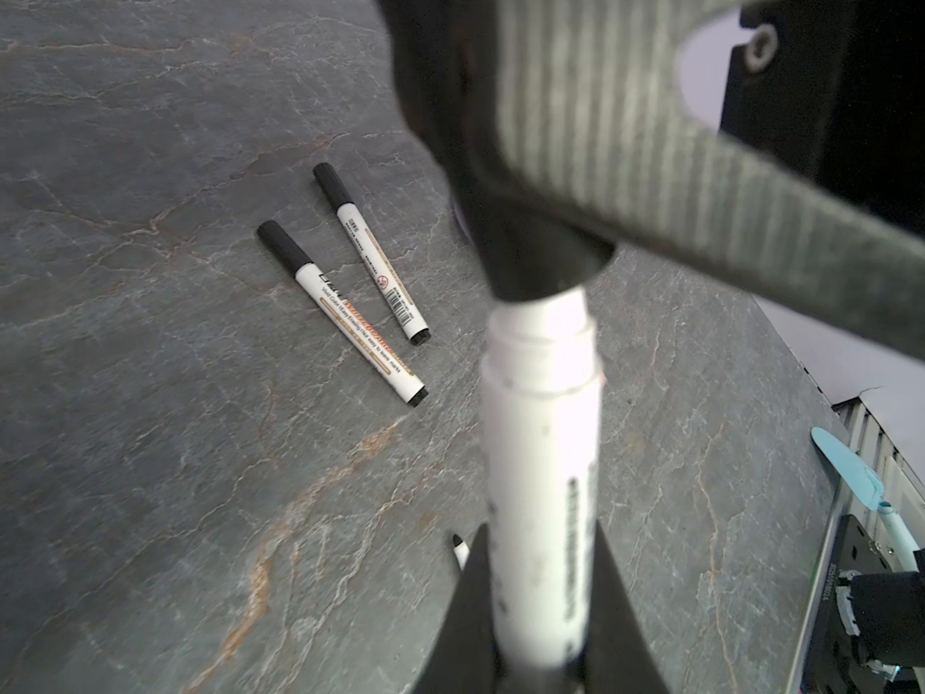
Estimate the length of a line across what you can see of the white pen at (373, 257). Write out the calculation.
Actual size ≈ 13.8 cm
Opposite edges: (318, 164), (423, 342)
Apparent size = sqrt((423 - 318)^2 + (342 - 164)^2) = 207 px
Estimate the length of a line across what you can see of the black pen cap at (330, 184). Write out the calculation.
Actual size ≈ 3.3 cm
Opposite edges: (319, 164), (342, 205)
Apparent size = sqrt((342 - 319)^2 + (205 - 164)^2) = 47 px
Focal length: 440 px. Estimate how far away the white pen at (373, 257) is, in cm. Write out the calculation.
Distance = focal length * actual size / apparent size = 440 * 13.8 / 207 = 29.3 cm
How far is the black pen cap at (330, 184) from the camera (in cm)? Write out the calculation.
Distance = focal length * actual size / apparent size = 440 * 3.3 / 47 = 30.9 cm
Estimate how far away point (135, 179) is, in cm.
24.5
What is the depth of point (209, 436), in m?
0.210
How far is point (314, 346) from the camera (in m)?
0.256
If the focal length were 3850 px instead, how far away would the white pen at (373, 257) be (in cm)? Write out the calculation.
Distance = focal length * actual size / apparent size = 3850 * 13.8 / 207 = 256.7 cm
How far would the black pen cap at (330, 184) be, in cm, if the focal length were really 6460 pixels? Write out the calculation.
Distance = focal length * actual size / apparent size = 6460 * 3.3 / 47 = 453.6 cm
